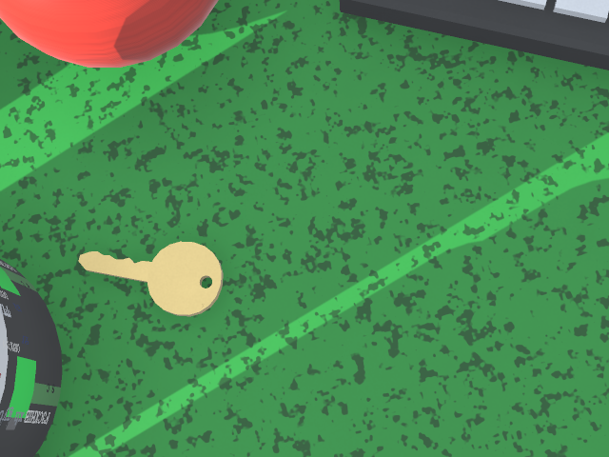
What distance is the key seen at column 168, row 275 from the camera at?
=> About 28 cm
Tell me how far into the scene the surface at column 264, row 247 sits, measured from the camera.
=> About 29 cm
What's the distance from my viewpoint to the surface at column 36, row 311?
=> About 27 cm
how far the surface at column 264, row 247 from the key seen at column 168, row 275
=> About 3 cm
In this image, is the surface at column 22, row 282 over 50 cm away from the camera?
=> No
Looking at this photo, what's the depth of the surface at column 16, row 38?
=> About 31 cm
